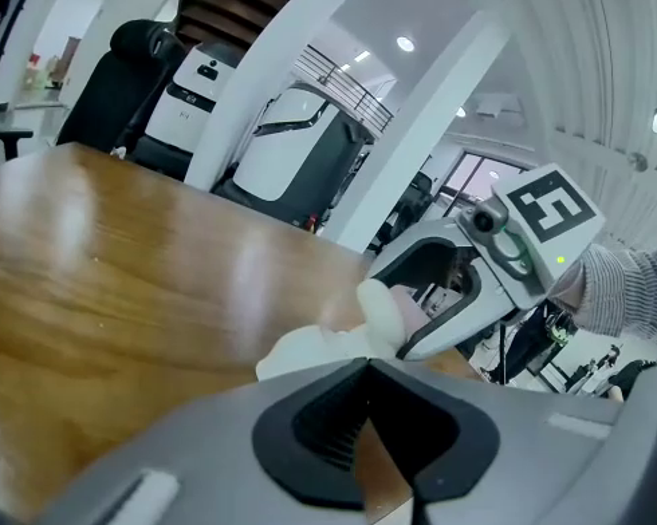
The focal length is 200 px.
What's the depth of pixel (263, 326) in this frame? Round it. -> 24 cm.
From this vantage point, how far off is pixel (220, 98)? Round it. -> 79 cm.
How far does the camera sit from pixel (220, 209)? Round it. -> 44 cm.
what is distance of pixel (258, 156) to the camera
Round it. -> 122 cm.
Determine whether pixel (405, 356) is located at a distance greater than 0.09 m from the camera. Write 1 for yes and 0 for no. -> 1
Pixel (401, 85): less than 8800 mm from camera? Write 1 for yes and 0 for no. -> 1
